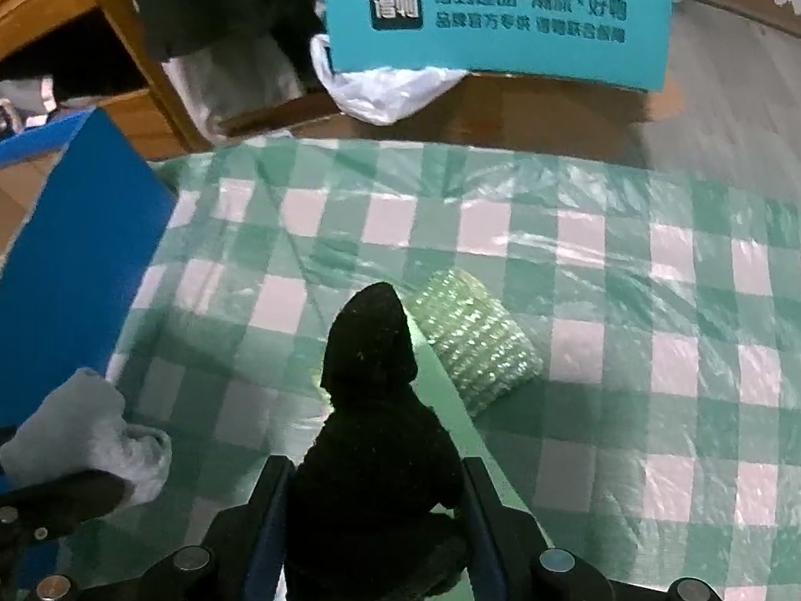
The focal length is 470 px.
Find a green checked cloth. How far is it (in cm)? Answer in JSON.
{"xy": [736, 411], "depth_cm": 20.7}
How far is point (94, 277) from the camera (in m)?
0.27
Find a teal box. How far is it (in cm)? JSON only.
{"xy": [583, 16], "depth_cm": 32.8}
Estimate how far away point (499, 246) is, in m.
0.27
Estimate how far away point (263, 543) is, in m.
0.09
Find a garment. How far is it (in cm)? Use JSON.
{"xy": [370, 546], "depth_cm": 10.4}
